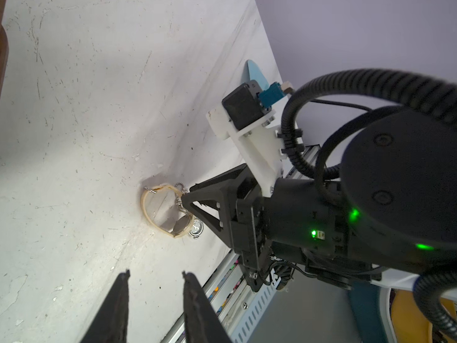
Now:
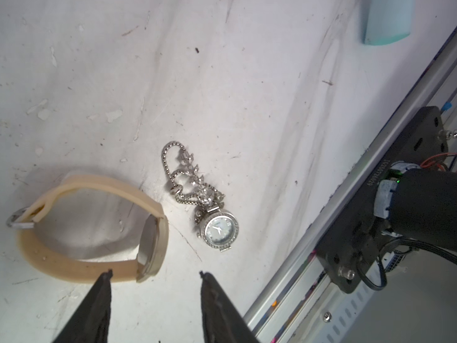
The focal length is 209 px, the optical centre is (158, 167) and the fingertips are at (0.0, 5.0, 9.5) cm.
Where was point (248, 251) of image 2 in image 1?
[205, 247]
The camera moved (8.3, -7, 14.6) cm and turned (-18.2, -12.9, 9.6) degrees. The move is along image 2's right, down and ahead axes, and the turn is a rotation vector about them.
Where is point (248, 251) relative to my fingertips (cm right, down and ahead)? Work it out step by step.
Same point in image 1: (205, 247)
Lens distortion: small
Corrected for the turn = (205, 247) rotated by (18.2, 12.9, -9.6) degrees = (261, 168)
Disparity in y = 168 - 251 = -83 px
Pixels from centre = 168 - 167 = 1 px
Depth = (focal length × move down - pixels from centre × move ahead) / disparity = (209 × (-7) - 1 × 14.6) / (-83) = (-1463 - 14.6) / (-83) = -1477.6 / (-83) = 17.8 cm
Right of the camera ≈ 7.6 cm
Down from the camera ≈ 6.7 cm
From the fingertips = (right, down, depth) - fingertips = (7.6, 6.7, 17.8) - (0.0, 5.0, 9.5) = (7.6, 1.7, 8.3) cm
If I closed now, would that point be between the fingertips? no
